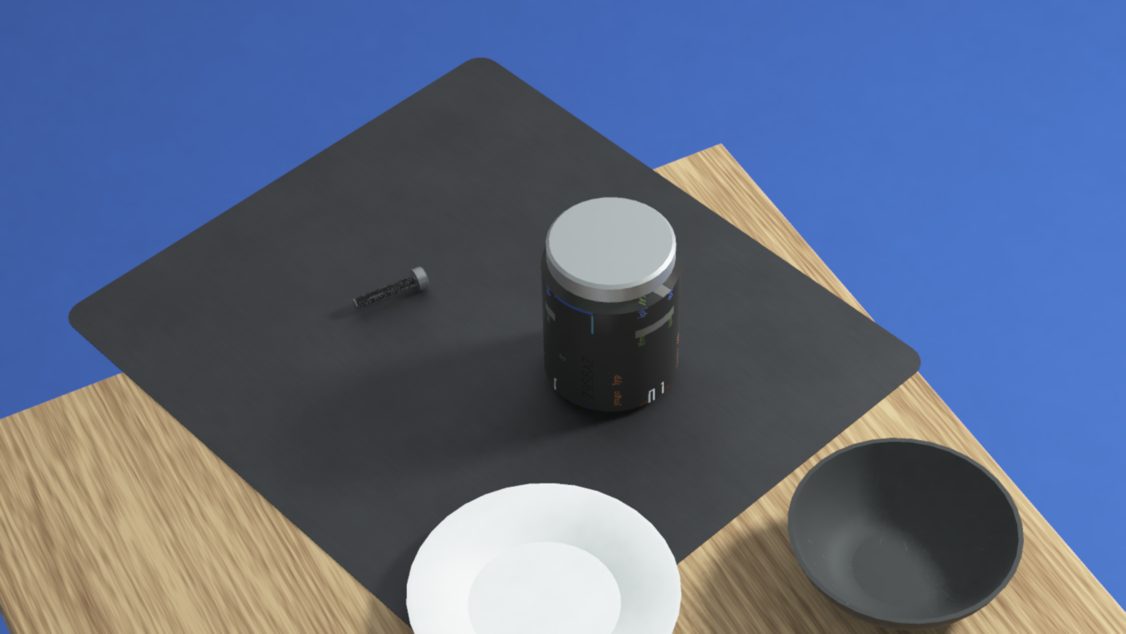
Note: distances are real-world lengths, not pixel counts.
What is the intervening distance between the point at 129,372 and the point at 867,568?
1.599 feet

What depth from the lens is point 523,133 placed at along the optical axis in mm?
1658

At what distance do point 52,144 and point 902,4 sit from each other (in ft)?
3.19

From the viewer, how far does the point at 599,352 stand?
143.3 centimetres

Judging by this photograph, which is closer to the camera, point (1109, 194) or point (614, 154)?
point (614, 154)

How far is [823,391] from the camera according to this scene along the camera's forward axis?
1488 millimetres

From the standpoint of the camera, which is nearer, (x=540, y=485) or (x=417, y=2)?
(x=540, y=485)

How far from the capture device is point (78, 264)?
243.1cm

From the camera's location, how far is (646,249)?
1.42 metres

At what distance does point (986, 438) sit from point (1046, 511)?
101 millimetres

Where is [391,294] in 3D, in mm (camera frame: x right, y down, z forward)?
(-113, -15, 1544)

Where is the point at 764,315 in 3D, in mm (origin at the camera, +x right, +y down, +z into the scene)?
(132, -1, 1534)

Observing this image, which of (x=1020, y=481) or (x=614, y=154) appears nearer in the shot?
(x=614, y=154)

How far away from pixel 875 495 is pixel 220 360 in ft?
1.41

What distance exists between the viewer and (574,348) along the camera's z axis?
143.9 centimetres

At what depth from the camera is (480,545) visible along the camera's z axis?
139.7 cm

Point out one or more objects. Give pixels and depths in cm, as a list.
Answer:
- jar [610,304]: 140.7 cm

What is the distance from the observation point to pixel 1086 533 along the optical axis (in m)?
2.17
